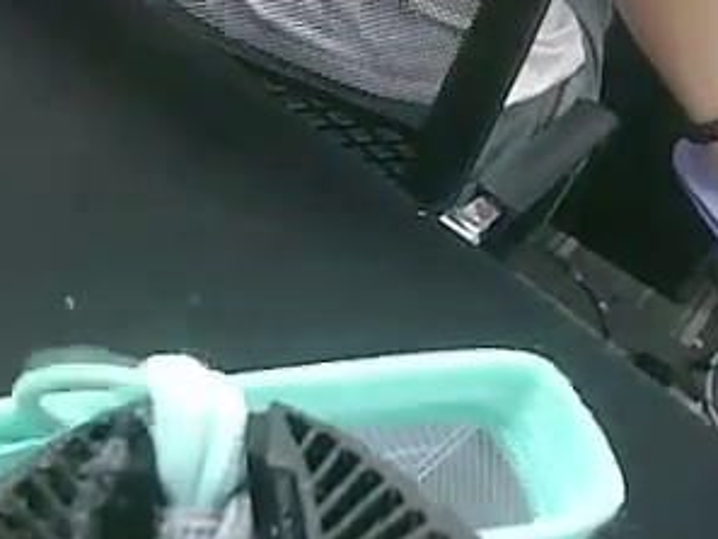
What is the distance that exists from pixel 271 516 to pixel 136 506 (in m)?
0.015

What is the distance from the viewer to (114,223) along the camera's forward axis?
1.447 feet

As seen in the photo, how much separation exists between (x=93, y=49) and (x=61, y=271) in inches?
5.51

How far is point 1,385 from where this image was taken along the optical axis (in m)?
0.375

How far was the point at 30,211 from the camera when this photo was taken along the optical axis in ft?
1.416

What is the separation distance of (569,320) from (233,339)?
0.522 ft

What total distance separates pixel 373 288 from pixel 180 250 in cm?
8.4

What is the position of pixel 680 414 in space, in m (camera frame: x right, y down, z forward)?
(0.138, 0.063, 0.475)

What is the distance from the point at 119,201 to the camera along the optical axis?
1.478ft

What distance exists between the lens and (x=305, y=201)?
0.488 meters

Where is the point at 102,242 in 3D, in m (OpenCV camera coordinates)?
(-0.103, -0.011, 0.433)

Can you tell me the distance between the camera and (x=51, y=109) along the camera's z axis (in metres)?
0.473

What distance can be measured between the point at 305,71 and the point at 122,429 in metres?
0.531

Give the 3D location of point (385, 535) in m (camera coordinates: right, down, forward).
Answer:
(0.003, 0.026, 0.106)

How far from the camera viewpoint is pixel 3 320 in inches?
15.46

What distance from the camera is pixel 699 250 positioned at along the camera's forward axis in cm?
139.2

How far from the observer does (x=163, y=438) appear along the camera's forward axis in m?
0.124
